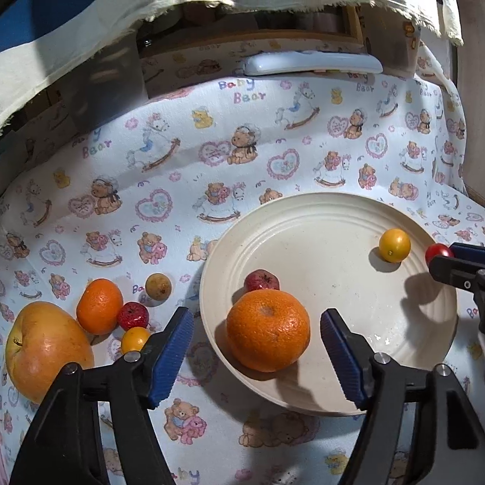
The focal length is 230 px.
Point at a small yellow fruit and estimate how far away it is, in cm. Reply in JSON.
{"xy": [394, 245], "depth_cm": 15.9}
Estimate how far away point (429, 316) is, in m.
0.129
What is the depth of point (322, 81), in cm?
16.5
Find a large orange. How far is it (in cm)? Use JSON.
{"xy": [268, 330], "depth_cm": 11.2}
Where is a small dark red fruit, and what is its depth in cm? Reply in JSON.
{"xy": [261, 280], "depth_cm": 15.7}
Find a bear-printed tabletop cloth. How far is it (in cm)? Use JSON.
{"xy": [181, 157], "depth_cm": 17.6}
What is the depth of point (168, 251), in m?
0.219
